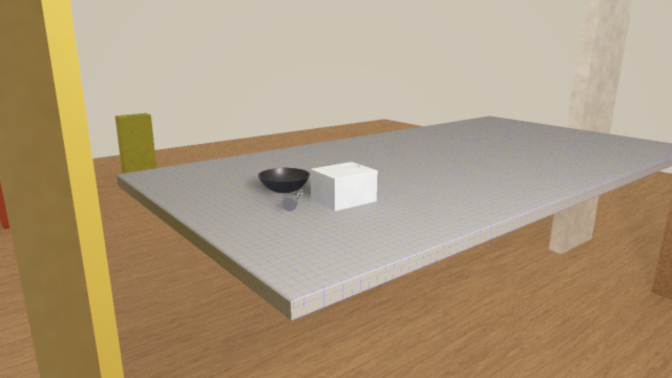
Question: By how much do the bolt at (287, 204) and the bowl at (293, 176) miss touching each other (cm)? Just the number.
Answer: 2

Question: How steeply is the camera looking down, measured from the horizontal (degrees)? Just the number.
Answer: 17

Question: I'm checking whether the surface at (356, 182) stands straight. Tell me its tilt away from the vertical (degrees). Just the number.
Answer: 0

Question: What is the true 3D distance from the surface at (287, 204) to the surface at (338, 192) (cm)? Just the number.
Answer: 10

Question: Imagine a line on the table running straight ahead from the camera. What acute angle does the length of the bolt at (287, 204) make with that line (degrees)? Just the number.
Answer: 12

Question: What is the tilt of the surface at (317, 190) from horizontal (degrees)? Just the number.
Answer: 90

